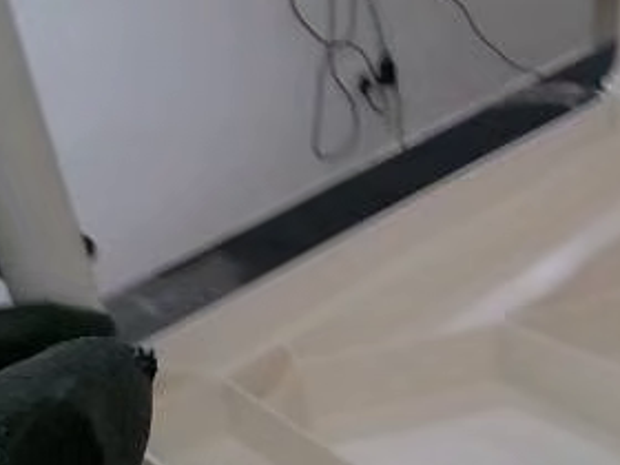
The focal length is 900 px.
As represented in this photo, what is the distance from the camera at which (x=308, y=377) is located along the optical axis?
0.44m

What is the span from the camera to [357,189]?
644 millimetres

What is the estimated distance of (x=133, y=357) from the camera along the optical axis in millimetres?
99

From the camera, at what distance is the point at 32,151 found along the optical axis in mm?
378

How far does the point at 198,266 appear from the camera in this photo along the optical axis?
0.59m

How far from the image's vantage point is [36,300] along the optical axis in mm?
392

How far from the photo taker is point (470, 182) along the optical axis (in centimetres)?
57.5

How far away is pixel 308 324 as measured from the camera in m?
0.48

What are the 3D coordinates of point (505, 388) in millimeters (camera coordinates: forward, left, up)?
(425, -93, -74)

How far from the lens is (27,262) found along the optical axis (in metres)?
0.39

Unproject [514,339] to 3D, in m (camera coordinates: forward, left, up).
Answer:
(0.434, -0.100, -0.052)
